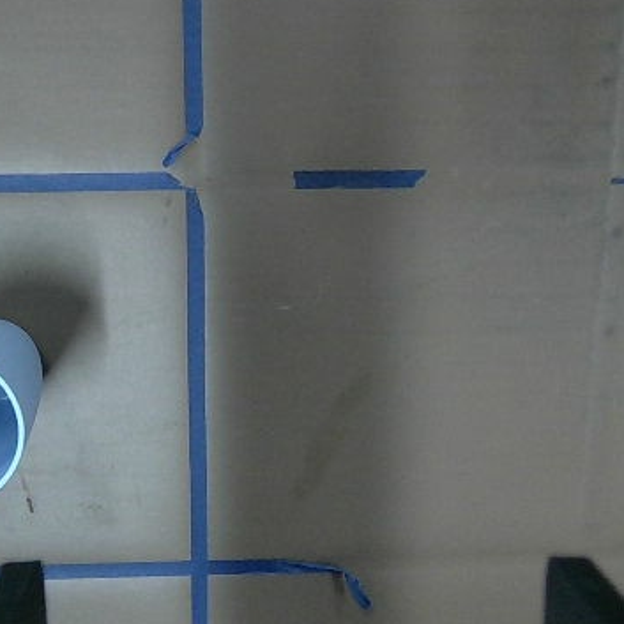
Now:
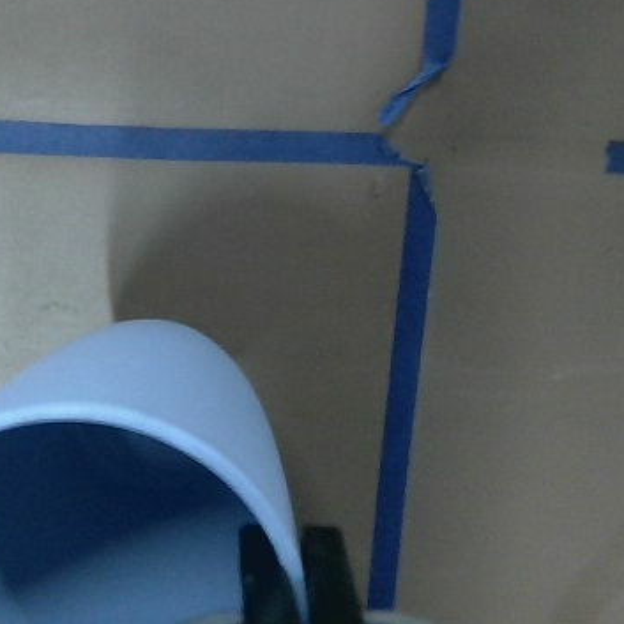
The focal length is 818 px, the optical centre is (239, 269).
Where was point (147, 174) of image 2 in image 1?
[38, 200]
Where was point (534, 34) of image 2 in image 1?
[245, 114]
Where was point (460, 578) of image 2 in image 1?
[243, 438]
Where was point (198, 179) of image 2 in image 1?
[67, 202]
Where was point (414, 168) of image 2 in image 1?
[188, 190]
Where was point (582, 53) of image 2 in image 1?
[273, 124]
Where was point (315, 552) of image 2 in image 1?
on the gripper
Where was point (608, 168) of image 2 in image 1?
[296, 186]
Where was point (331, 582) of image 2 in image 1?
on the gripper
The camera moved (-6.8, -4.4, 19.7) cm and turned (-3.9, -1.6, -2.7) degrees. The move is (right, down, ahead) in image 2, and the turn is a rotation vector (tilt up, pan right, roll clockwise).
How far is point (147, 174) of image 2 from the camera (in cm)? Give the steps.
Same point in image 1: (38, 200)
Lens distortion: small
Without the rotation = (38, 200) rotated by (3.9, 1.6, 2.7) degrees = (65, 135)
Parallax in x = 65 - 147 = -82 px
Pixels from centre = 65 - 239 = -174 px
Depth = (focal length · move right - pixels from centre · move ahead) / parallax = (818 · (-6.8) - (-174) · 19.7) / (-82) = (-5562.4 - (-3427.8)) / (-82) = -2134.6 / (-82) = 26.0 cm
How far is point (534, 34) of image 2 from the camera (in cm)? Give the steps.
Same point in image 1: (245, 114)
Lens distortion: small
Without the rotation = (245, 114) rotated by (3.9, 1.6, 2.7) degrees = (277, 56)
Parallax in x = 277 - 534 = -257 px
Pixels from centre = 277 - 239 = 38 px
Depth = (focal length · move right - pixels from centre · move ahead) / parallax = (818 · (-6.8) - 38 · 19.7) / (-257) = (-5562.4 - 748.6) / (-257) = -6311 / (-257) = 24.6 cm
